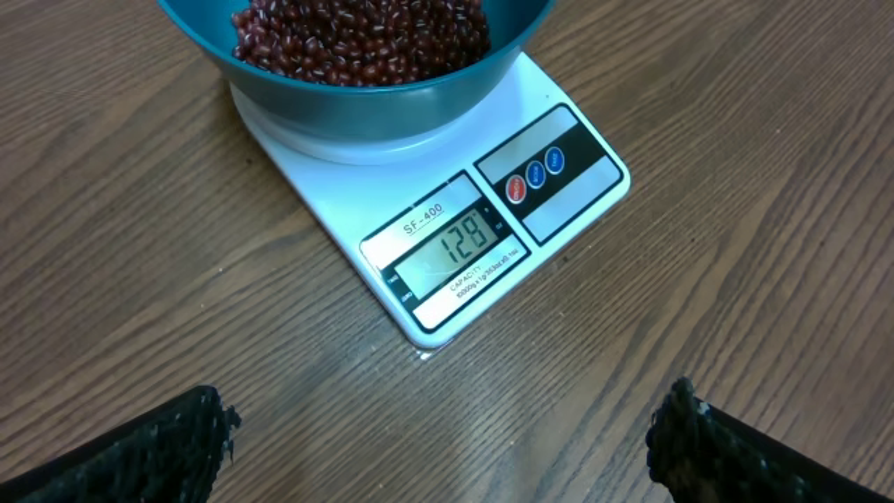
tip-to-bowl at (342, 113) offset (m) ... 0.039 left, 0.044 up and 0.104 forward
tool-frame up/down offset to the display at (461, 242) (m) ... 0.023 down
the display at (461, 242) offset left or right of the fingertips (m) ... 0.007 right
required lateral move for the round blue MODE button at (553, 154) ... right
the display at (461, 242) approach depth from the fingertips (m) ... 0.135
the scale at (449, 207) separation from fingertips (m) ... 0.145
